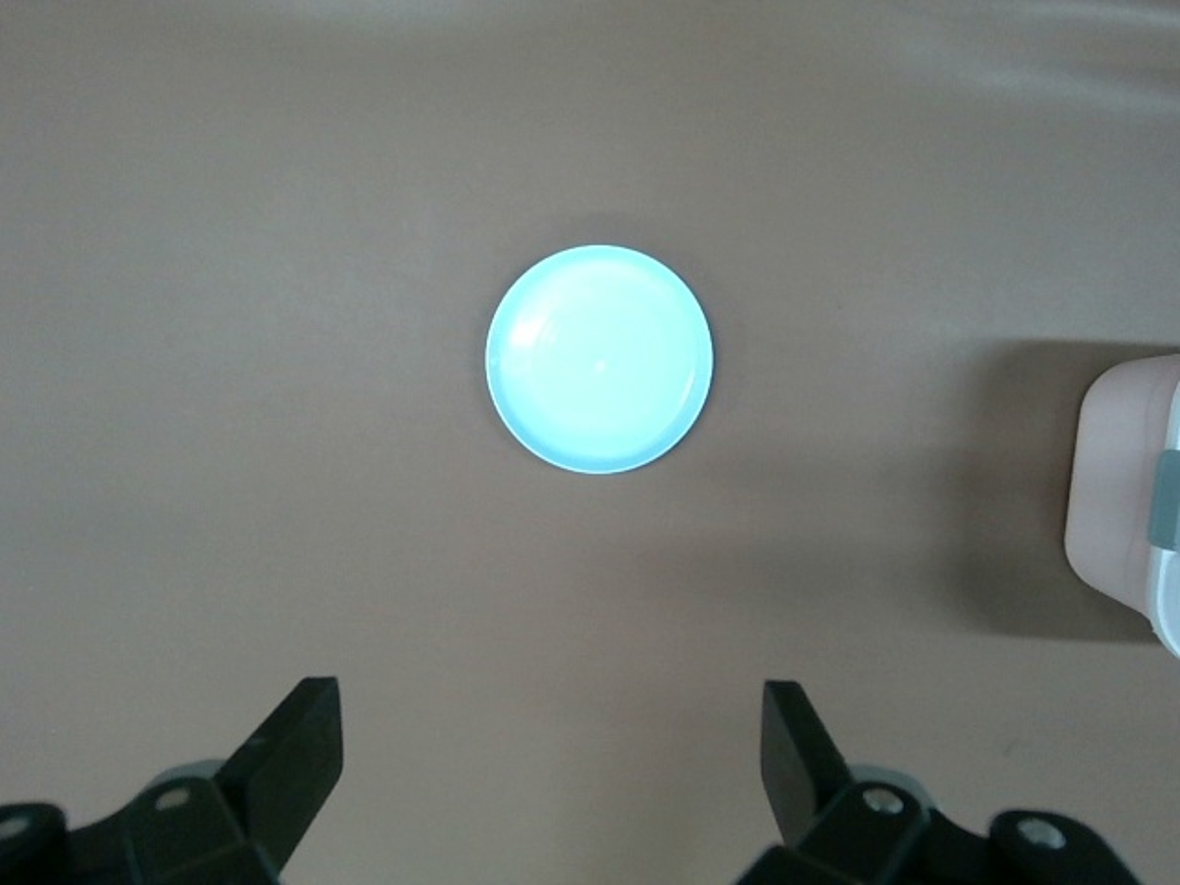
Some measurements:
[request] Depth estimate for the plate seen at (600, 345), please. Measure in cm. A rough figure will do. Tell me briefly.
[reply] The plate seen at (600, 345) has a depth from the camera of 59 cm.
[request] Give your best guess for how wide the plate seen at (600, 345) is. Measure in cm. A rough figure will do. Tell me briefly.
[reply] To fit around the plate seen at (600, 345), the fingers should spread 19 cm.
